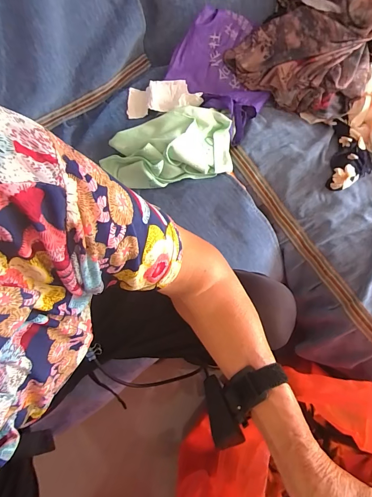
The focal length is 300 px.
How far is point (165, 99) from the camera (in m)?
0.618
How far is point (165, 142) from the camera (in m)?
0.521
